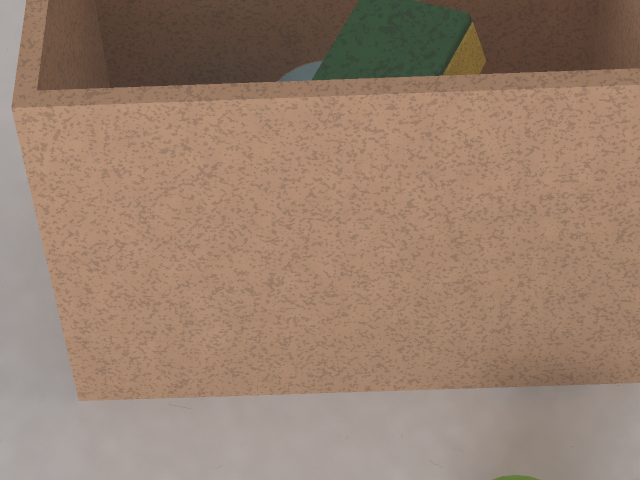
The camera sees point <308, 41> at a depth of 110.3 cm.
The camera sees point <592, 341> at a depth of 100.5 cm.
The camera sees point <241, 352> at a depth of 101.0 cm.
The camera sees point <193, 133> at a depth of 88.8 cm.
